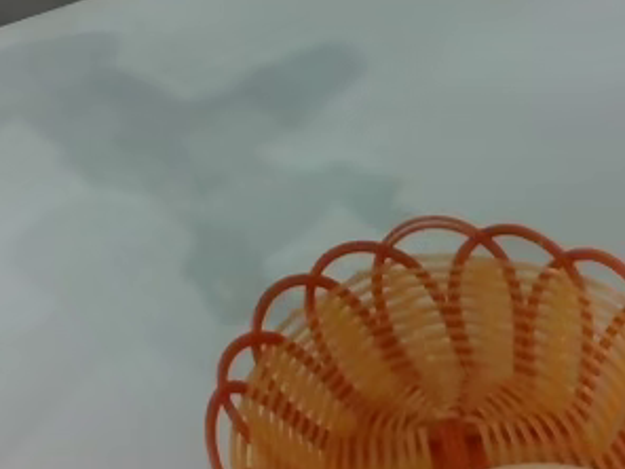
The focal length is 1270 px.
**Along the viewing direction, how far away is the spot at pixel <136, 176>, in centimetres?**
roughly 59.3 centimetres

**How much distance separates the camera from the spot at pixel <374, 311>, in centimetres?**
roughly 39.5 centimetres

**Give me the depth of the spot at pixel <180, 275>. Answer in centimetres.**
roughly 51.8 centimetres

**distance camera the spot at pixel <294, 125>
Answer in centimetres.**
roughly 60.5 centimetres

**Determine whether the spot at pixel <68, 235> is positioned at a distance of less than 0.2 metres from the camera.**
no

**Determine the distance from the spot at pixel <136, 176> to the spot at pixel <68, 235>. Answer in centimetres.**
roughly 5.0 centimetres

